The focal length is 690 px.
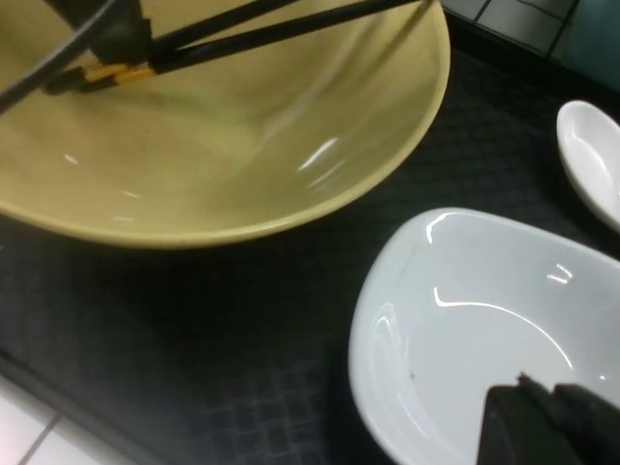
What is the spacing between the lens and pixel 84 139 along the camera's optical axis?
31.8cm

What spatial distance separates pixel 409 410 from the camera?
0.901ft

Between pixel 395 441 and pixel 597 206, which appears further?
pixel 597 206

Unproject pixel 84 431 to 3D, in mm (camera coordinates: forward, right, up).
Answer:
(261, -87, -76)

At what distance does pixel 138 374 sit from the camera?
27.5 cm

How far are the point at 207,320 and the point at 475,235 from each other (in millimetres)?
122

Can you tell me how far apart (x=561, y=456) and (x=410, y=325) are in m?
0.203

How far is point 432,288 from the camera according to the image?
11.85 inches

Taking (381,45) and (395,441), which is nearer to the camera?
(395,441)

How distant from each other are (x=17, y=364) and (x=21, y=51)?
0.439 feet

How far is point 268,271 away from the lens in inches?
12.24

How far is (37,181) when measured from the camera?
0.904ft

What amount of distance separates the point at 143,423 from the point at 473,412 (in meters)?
0.133

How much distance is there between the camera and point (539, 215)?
0.350m

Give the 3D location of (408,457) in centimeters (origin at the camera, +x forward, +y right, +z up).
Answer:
(24.6, 3.5, -8.1)

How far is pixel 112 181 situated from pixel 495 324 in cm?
18.3

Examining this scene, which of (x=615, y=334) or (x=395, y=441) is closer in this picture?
(x=395, y=441)

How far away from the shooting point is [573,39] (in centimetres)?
39.3

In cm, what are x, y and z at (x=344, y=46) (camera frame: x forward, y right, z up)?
(32.0, 1.6, 8.5)

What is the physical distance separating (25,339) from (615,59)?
1.082 ft

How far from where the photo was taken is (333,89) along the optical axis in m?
0.320
